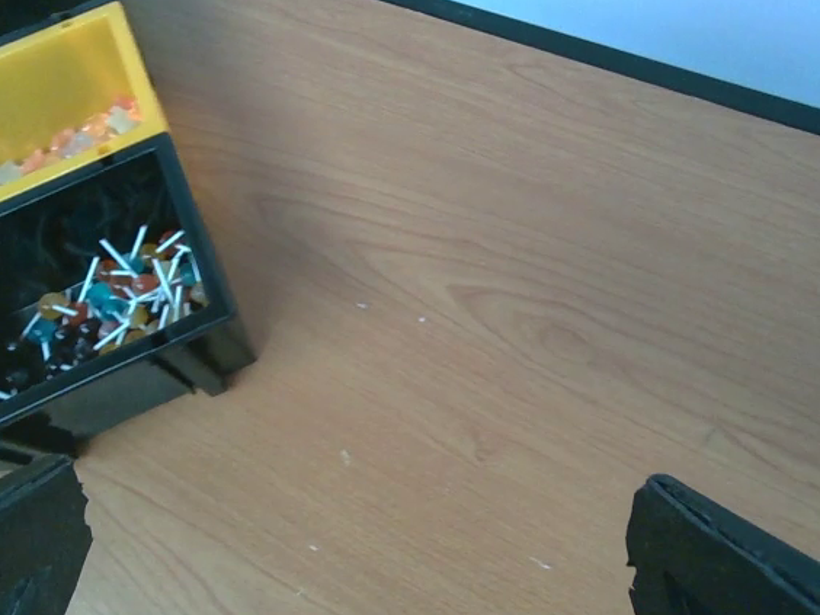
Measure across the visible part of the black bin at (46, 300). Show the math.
Actual span ≈ 12.9 cm
Edges: (6, 202), (100, 430)
Apparent span = √((100 - 6)² + (430 - 202)²) = 247 px
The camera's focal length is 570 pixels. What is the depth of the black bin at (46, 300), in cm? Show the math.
Distance from the camera = focal length × actual span / apparent span = 570 × 12.9 / 247 = 29.8 cm
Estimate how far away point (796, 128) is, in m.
0.351
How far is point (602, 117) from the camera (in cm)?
36.3
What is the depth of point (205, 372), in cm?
28.1
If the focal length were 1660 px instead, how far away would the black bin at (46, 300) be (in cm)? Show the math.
Distance from the camera = focal length × actual span / apparent span = 1660 × 12.9 / 247 = 86.7 cm
